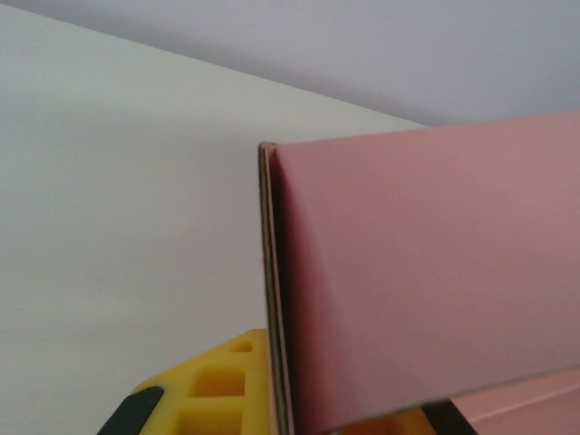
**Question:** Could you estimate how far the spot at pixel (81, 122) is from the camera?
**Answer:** That's 30.4cm.

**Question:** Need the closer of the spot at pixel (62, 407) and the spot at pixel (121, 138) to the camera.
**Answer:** The spot at pixel (62, 407) sits closer.

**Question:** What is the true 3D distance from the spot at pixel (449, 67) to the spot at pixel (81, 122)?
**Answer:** Close to 47.7cm.

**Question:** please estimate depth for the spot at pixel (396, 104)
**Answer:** It's roughly 55.7cm from the lens.

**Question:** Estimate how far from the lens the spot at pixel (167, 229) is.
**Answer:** The camera is 28.4cm from the spot at pixel (167, 229).

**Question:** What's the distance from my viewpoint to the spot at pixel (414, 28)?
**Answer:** Depth: 44.7cm.

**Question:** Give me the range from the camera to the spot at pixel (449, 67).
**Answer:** 50.5cm.

